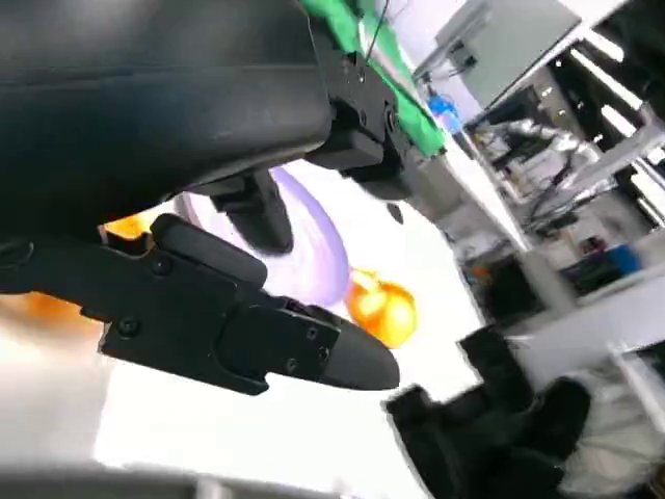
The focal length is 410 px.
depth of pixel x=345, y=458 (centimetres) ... 32.6
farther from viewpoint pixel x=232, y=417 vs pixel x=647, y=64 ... pixel x=647, y=64
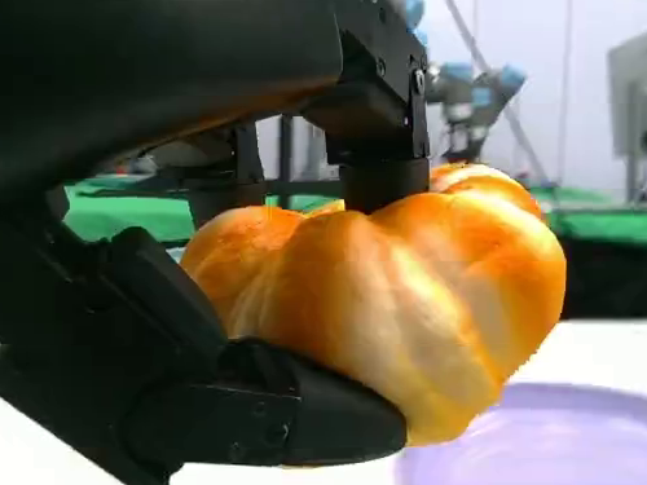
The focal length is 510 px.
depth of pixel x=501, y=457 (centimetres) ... 28.2
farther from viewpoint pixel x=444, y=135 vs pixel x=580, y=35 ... pixel x=580, y=35
